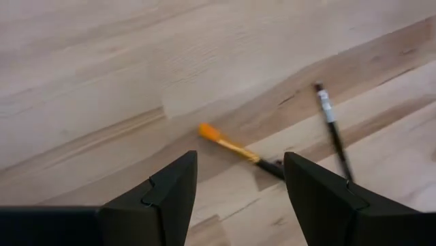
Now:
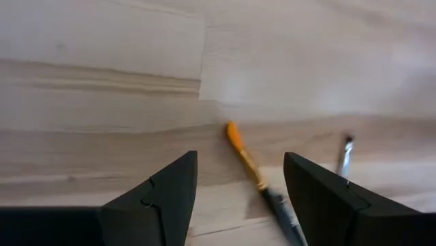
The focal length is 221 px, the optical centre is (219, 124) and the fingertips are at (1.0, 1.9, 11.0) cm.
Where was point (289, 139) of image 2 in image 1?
[260, 113]
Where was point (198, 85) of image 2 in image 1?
[163, 110]
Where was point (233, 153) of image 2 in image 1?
[217, 144]
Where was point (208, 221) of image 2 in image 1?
[227, 204]
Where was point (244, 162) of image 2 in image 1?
[227, 148]
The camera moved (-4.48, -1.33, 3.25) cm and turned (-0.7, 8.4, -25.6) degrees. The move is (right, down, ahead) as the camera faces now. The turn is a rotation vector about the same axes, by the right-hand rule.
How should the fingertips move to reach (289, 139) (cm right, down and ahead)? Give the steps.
In image 1: (260, 113)
Lens distortion: small
Without the rotation = (260, 113) rotated by (0.7, -8.4, 25.6) degrees = (229, 122)
Shift in x = 229 - 289 = -60 px
Pixels from centre = 229 - 219 = 10 px
Depth = (focal length * move right - pixels from centre * move ahead) / shift = (221 * (-4.48) - 10 * 3.25) / (-60) = (-990.08 - 32.5) / (-60) = -1022.58 / (-60) = 17.0 cm
Right of the camera = (x - centre x) * depth / focal length = (289 - 219) * 17.0 / 221 = 5.4 cm
Down from the camera = (y - centre y) * depth / focal length = (139 - 124) * 17.0 / 221 = 1.2 cm
From the fingertips = (right, down, depth) - fingertips = (5.4, 1.2, 17.0) - (1.0, 1.9, 11.0) = (4.4, -0.7, 6.0) cm
Would the fingertips close on that exact spot? no
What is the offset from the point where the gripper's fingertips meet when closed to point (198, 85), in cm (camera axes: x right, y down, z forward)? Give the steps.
In image 1: (163, 110)
Lens distortion: small
Without the rotation = (163, 110) rotated by (0.7, -8.4, 25.6) degrees = (141, 75)
Shift in x = 141 - 198 = -57 px
Pixels from centre = 141 - 219 = -78 px
Depth = (focal length * move right - pixels from centre * move ahead) / shift = (221 * (-4.48) - (-78) * 3.25) / (-57) = (-990.08 - (-253.5)) / (-57) = -736.58 / (-57) = 12.9 cm
Right of the camera = (x - centre x) * depth / focal length = (198 - 219) * 12.9 / 221 = -1.2 cm
Down from the camera = (y - centre y) * depth / focal length = (85 - 124) * 12.9 / 221 = -2.3 cm
From the fingertips = (right, down, depth) - fingertips = (-1.2, -2.3, 12.9) - (1.0, 1.9, 11.0) = (-2.2, -4.2, 1.9) cm
Would the fingertips close on that exact spot? no
